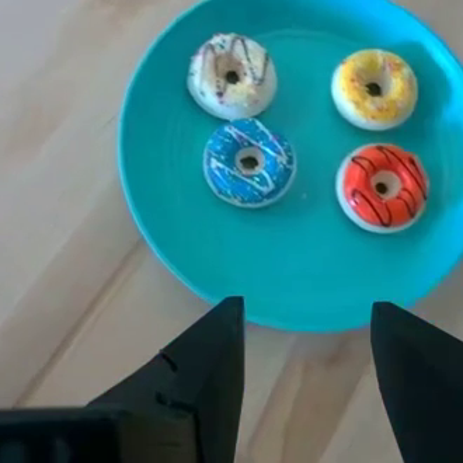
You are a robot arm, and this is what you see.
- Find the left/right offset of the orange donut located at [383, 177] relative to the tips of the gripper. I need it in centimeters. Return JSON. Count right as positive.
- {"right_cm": 4.9}
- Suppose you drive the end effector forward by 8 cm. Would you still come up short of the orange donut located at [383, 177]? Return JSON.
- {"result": true}
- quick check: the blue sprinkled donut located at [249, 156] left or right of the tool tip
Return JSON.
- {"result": "left"}
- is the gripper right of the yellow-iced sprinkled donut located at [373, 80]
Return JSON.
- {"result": false}
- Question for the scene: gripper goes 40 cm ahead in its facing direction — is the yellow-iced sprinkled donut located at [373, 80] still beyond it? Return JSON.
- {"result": false}
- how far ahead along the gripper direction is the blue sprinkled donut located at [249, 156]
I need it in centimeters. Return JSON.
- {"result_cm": 15.1}
